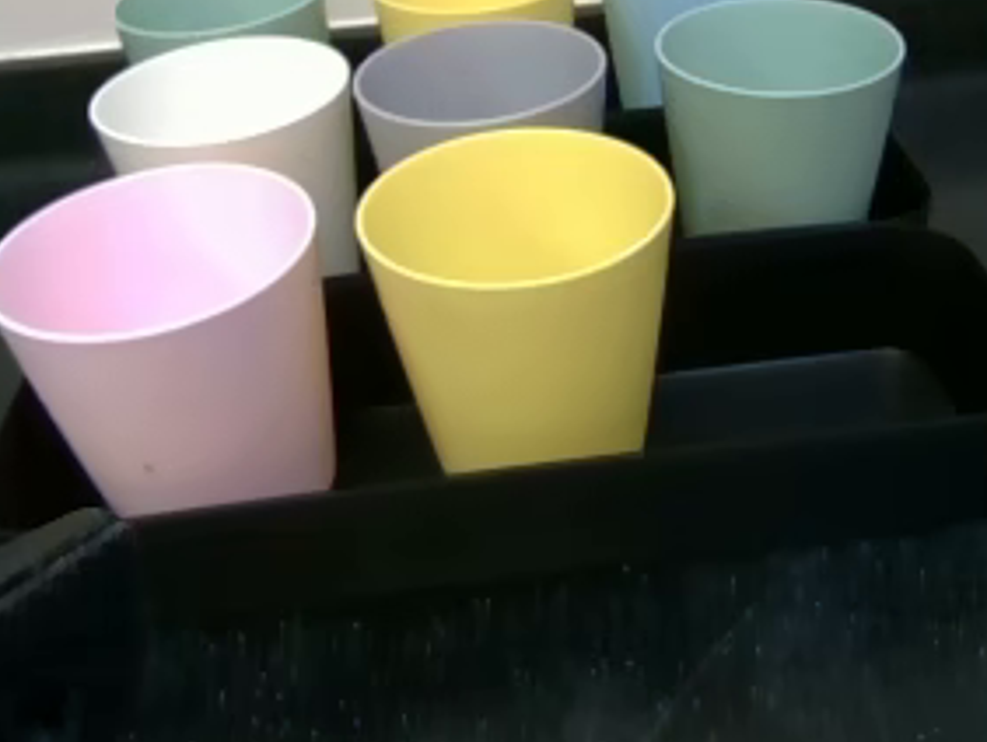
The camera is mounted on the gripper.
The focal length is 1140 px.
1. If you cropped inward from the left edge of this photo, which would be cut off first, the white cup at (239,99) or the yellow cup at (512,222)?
the white cup
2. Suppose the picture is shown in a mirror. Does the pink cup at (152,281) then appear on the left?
no
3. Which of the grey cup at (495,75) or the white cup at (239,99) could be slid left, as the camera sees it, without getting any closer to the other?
the white cup
